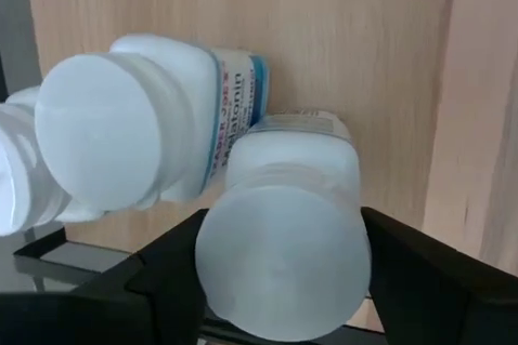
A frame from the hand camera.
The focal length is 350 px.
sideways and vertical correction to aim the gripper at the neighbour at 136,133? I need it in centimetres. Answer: Shift it 3.8 cm left and 3.3 cm up.
